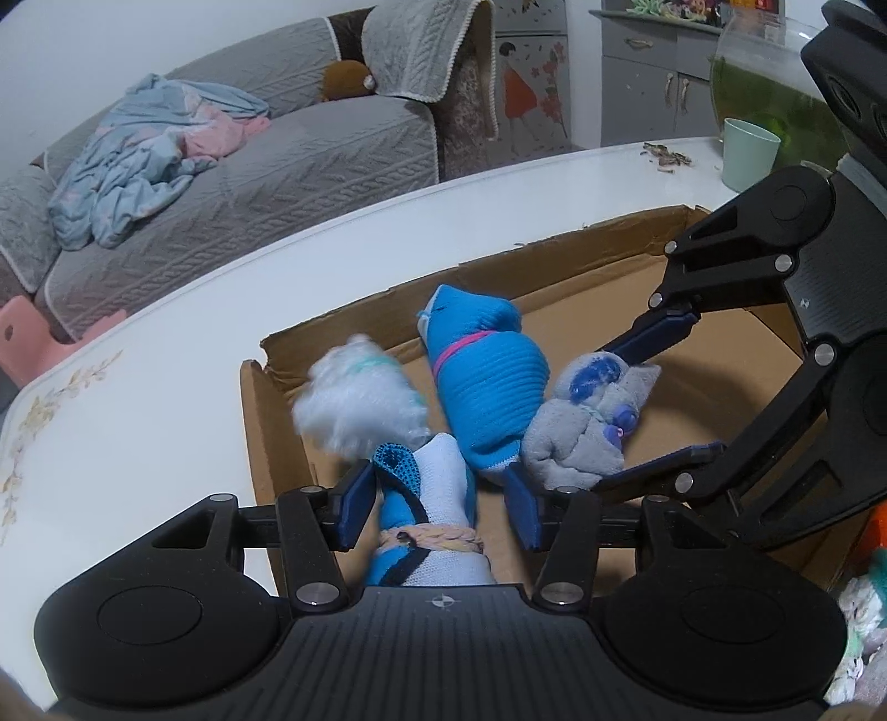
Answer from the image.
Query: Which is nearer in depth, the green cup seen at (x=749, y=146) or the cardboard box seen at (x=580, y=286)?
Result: the cardboard box
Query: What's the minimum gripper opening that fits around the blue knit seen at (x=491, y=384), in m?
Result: 0.049m
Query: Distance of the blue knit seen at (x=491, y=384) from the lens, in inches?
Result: 6.7in
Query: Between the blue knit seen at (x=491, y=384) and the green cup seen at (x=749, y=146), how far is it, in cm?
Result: 43.9cm
